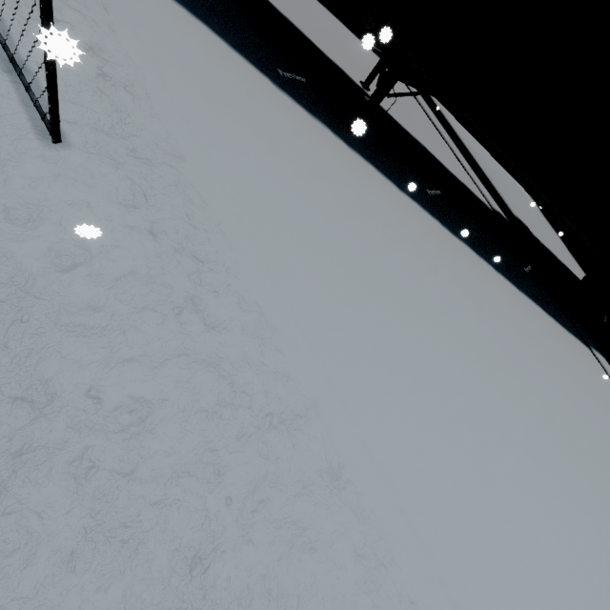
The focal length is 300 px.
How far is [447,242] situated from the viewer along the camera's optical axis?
19.1 feet

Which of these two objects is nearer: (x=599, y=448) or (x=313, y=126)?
(x=313, y=126)

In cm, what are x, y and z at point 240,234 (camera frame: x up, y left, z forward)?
(71, 65, 309)

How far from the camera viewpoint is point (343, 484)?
2.47m

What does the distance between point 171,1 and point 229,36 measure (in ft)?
2.71

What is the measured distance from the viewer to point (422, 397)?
353cm

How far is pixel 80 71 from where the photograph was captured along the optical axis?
107 inches

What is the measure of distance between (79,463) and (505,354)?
5.79 meters

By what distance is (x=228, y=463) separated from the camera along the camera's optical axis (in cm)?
201

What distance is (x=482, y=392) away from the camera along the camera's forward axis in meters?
4.25

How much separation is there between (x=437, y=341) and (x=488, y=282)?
2.79 meters

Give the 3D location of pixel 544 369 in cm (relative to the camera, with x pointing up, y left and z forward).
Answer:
(-122, -453, 577)

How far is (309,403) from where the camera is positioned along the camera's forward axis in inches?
104

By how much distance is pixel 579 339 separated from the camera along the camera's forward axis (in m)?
7.76

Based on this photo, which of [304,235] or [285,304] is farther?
[304,235]

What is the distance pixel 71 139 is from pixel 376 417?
3.55 m

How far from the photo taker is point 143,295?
2.17 m

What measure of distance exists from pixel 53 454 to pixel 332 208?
373cm

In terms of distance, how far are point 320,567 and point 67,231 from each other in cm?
285

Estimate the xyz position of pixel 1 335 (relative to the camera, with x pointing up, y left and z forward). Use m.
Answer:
(-0.17, 1.66, 1.67)

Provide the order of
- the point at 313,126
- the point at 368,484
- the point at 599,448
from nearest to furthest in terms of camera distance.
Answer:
the point at 368,484 < the point at 313,126 < the point at 599,448

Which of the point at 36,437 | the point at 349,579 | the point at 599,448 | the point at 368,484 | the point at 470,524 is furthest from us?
the point at 599,448

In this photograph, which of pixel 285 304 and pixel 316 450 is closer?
pixel 316 450
